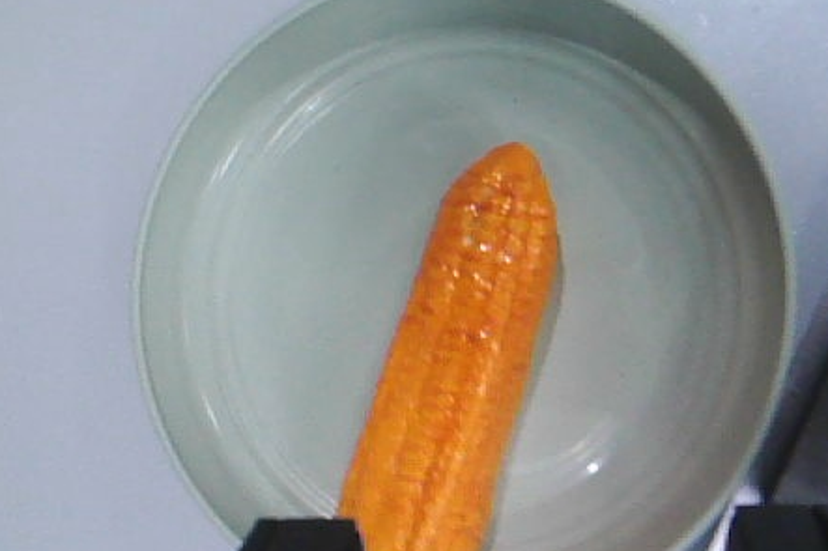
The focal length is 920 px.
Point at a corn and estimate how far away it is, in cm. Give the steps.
Position in the image: (421, 480)
Edge pixels: (387, 356), (522, 392)
Size in pixels = √((522 - 387)² + (392 - 356)²) = 140 px
Physical size ≈ 3.9 cm
Distance from the camera = focal length · physical size / size in pixels = 920 · 3.9 / 140 = 25.6 cm
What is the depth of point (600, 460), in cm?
27.5
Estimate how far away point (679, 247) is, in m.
0.267
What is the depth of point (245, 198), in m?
0.290
